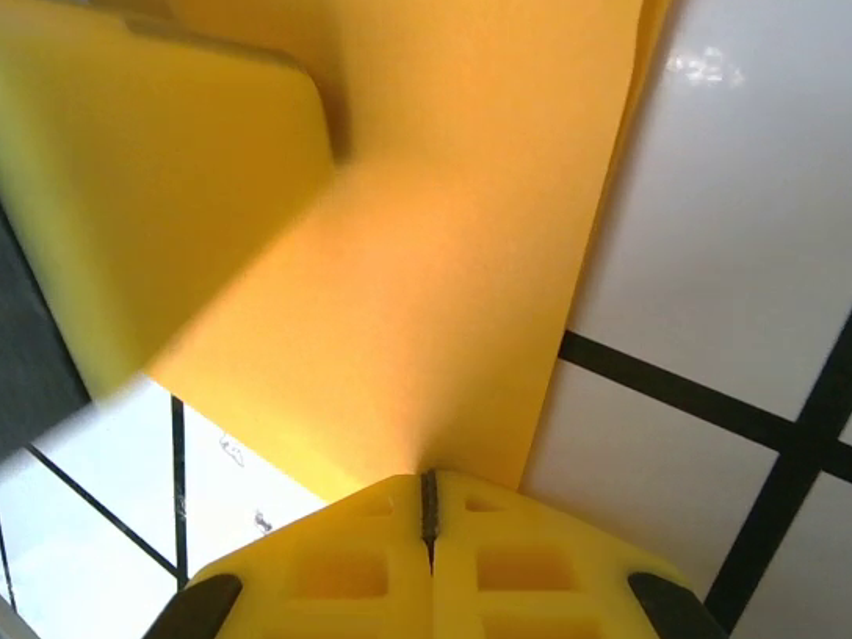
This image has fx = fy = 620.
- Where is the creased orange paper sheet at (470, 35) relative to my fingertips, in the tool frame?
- Right: 0.004 m / up: 0.066 m / forward: 0.006 m
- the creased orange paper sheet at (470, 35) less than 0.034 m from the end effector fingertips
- No
